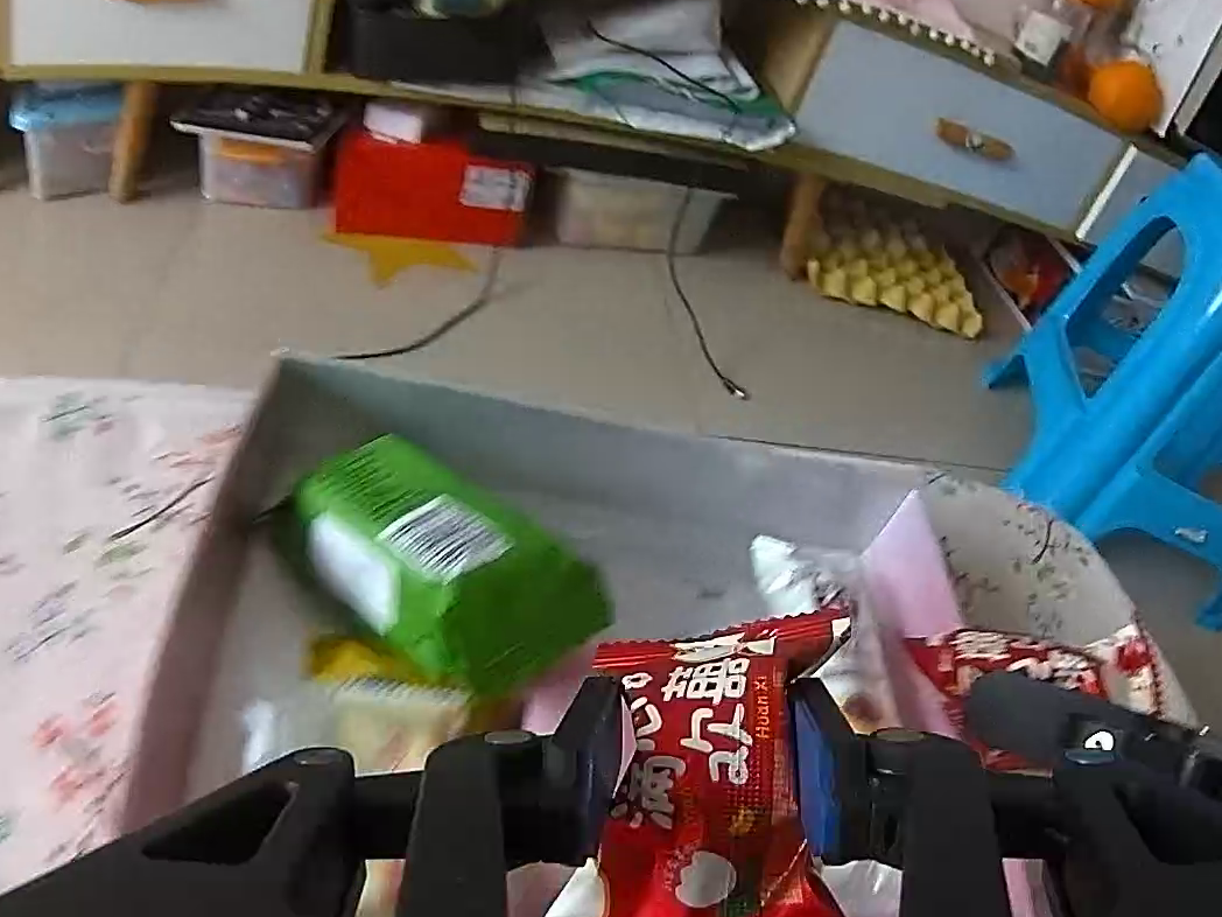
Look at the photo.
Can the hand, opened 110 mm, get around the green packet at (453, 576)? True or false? true
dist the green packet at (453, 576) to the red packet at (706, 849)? ~114 mm
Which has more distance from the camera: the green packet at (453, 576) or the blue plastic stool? the blue plastic stool
